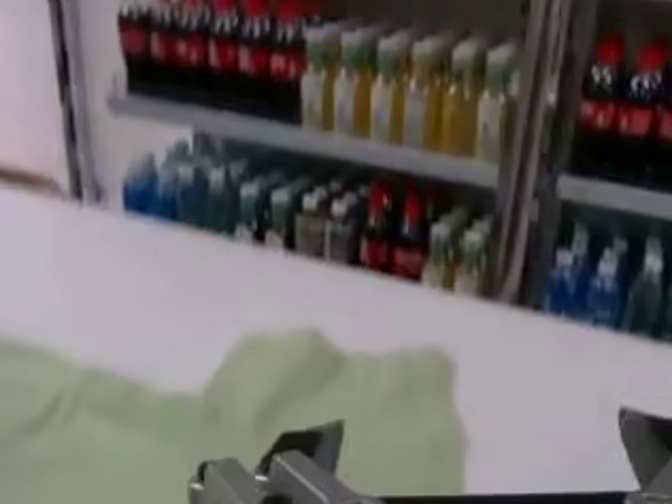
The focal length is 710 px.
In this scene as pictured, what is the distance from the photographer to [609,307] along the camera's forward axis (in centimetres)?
126.7

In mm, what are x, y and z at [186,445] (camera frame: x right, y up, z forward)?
(-86, -115, 435)

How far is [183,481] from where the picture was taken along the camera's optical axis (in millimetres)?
406

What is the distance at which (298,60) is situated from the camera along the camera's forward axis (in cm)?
142.3

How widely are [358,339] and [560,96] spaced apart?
0.82 metres

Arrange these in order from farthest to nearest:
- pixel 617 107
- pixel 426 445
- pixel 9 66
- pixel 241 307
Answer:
pixel 9 66 → pixel 617 107 → pixel 241 307 → pixel 426 445

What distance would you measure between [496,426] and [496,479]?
0.172ft

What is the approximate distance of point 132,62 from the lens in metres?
1.60

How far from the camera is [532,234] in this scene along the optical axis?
1.27 meters

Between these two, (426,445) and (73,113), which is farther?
(73,113)

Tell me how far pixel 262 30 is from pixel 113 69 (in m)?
1.07

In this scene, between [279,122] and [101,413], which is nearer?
[101,413]

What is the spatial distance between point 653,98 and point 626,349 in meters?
0.76

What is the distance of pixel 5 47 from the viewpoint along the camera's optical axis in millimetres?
2530

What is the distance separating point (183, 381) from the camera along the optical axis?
503mm

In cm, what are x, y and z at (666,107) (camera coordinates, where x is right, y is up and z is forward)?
(56.4, 25.0, 113.7)

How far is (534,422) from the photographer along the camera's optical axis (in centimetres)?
45.5

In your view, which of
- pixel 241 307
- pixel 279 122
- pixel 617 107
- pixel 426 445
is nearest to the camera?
pixel 426 445

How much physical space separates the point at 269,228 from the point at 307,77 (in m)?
0.34

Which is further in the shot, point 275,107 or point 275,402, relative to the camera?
point 275,107

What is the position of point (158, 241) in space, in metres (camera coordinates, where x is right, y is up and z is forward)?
(-0.165, 0.009, 0.721)

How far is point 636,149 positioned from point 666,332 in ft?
1.14

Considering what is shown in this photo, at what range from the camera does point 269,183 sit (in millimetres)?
1626
